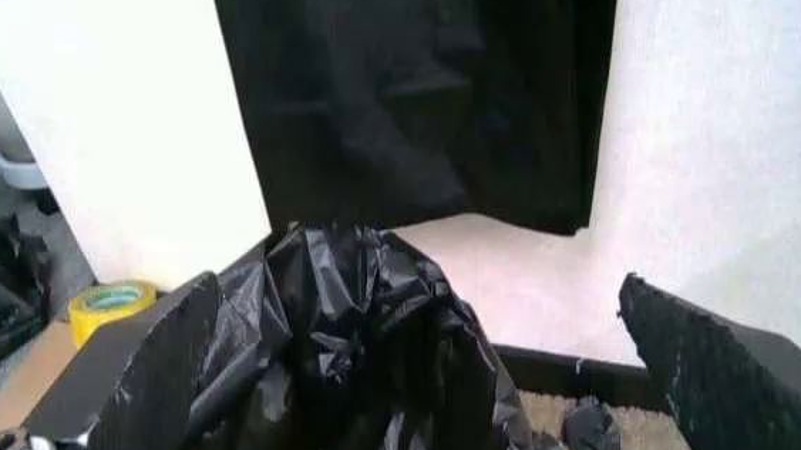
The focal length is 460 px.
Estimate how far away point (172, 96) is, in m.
0.549
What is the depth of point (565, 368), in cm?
57.7
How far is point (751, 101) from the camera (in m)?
0.369
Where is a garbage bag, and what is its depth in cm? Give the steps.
Position in the image: (421, 74)
Edge pixels: (235, 83), (605, 83)
Apparent span = 605 - 235 = 370 px
True span ~ 30.8 cm
Distance from the camera = focal length * true span / apparent span = 460 * 30.8 / 370 = 38.3 cm
